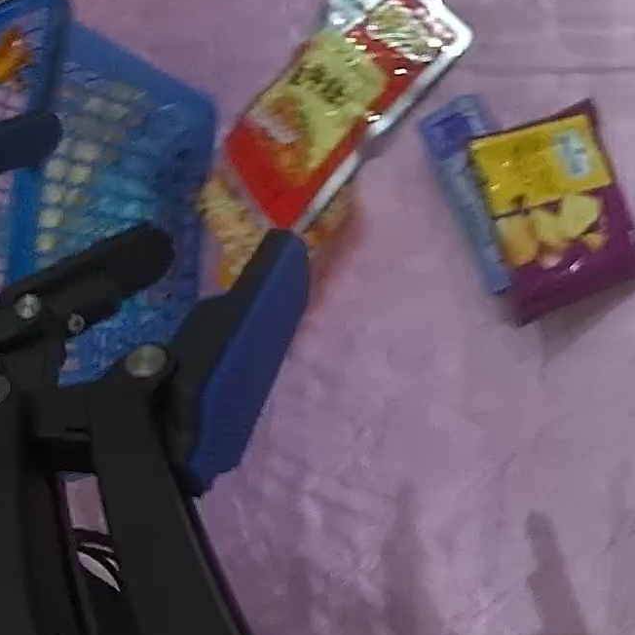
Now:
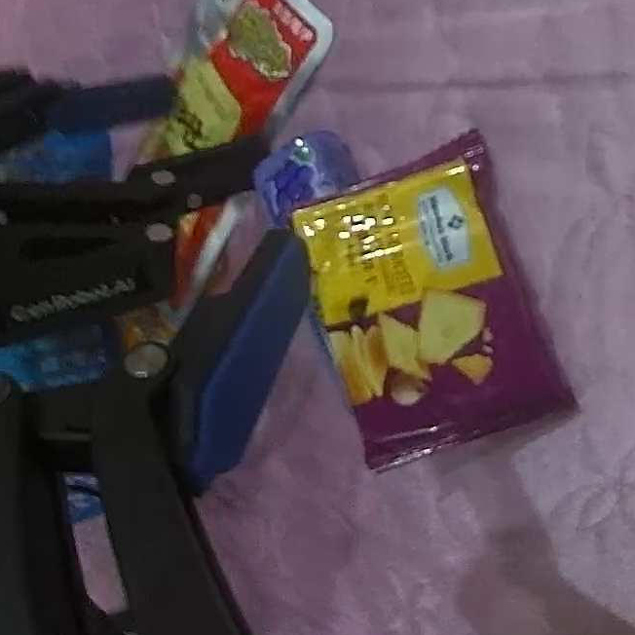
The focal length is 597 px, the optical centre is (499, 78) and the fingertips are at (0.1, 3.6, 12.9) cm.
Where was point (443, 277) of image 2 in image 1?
[574, 184]
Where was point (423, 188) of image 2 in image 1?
[558, 130]
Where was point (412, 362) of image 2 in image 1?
[555, 237]
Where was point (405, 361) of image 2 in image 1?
[550, 237]
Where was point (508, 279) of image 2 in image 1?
[615, 186]
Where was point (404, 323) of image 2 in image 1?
[550, 212]
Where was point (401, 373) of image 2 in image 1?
[547, 245]
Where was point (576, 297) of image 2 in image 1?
out of view
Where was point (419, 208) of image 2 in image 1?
[557, 142]
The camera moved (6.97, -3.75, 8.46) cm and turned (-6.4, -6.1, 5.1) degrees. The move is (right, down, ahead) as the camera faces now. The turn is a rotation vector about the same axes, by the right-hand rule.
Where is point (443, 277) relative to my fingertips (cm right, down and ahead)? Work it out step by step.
In image 1: (574, 184)
Lens distortion: small
Without the rotation = (574, 184) rotated by (6.4, 6.1, -5.1) degrees = (645, 108)
Disparity in x = 645 - 443 = 202 px
Pixels from centre = 645 - 499 = 146 px
Depth = (focal length * move right - pixels from centre * move ahead) / disparity = (597 * 6.97 - 146 * 8.46) / 202 = (4161.09 - 1235.16) / 202 = 2925.93 / 202 = 14.5 cm
Right of the camera: about -1.4 cm
Down from the camera: about 5.0 cm
From the fingertips = (right, down, depth) - fingertips = (-1.4, 5.0, 14.5) - (0.1, 3.6, 12.9) = (-1.5, 1.4, 1.6) cm
Between the fingers? maybe
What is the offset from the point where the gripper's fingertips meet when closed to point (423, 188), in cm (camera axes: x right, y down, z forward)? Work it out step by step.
In image 1: (558, 130)
Lens distortion: small
Without the rotation = (558, 130) rotated by (6.4, 6.1, -5.1) degrees = (624, 55)
Disparity in x = 624 - 423 = 201 px
Pixels from centre = 624 - 499 = 125 px
Depth = (focal length * move right - pixels from centre * move ahead) / disparity = (597 * 6.97 - 125 * 8.46) / 201 = (4161.09 - 1057.5) / 201 = 3103.59 / 201 = 15.4 cm
Right of the camera = (x - centre x) * depth / focal length = (423 - 499) * 15.4 / 597 = -2.0 cm
Down from the camera = (y - centre y) * depth / focal length = (188 - 78) * 15.4 / 597 = 2.8 cm
From the fingertips = (right, down, depth) - fingertips = (-2.0, 2.8, 15.4) - (0.1, 3.6, 12.9) = (-2.1, -0.8, 2.5) cm
Between the fingers? no
